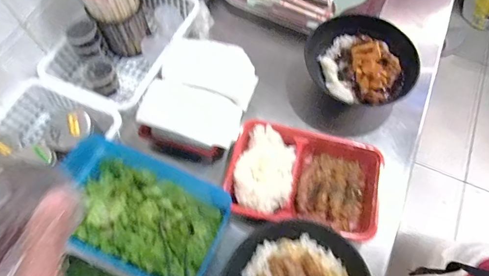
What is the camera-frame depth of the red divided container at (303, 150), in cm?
54.1
